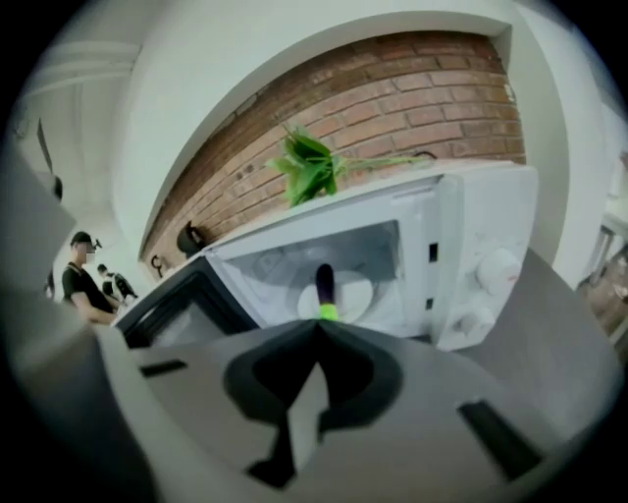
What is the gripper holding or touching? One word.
Eggplant
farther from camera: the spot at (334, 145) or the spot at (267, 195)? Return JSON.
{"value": "spot at (267, 195)"}
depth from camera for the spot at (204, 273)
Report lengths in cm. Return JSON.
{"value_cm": 21.9}
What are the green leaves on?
The green leaves are on top of the white microwave.
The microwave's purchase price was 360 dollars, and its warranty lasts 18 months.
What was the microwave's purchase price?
The microwave's purchase price was 360 dollars.
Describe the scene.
A gripper reaches toward an open white microwave standing in front of a brick wall niche. A dark purple item with a green end is in front of the gripper, and green leaves lie on top of the appliance. People in dark clothes are in the background on the left.
